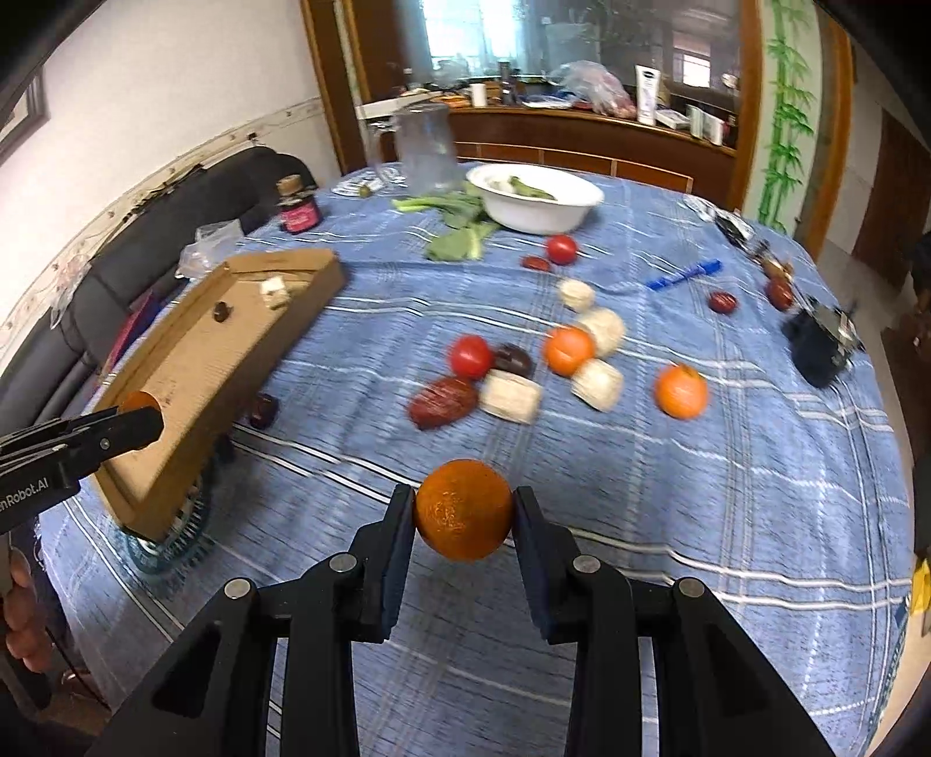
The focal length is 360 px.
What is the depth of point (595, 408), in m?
0.215
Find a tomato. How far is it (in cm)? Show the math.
Position in the image: (470, 353)
Edge pixels: (452, 343), (487, 371)
Size in the image = sqrt((487 - 452)^2 + (371 - 343)^2) = 45 px
True size: about 2.9 cm
Distance = focal length * true size / size in the image = 360 * 2.9 / 45 = 23.2 cm
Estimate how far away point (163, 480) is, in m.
0.177
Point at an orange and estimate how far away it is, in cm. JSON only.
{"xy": [464, 510], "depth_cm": 9.9}
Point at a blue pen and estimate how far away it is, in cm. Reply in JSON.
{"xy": [709, 266], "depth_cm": 30.0}
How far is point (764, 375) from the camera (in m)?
0.203
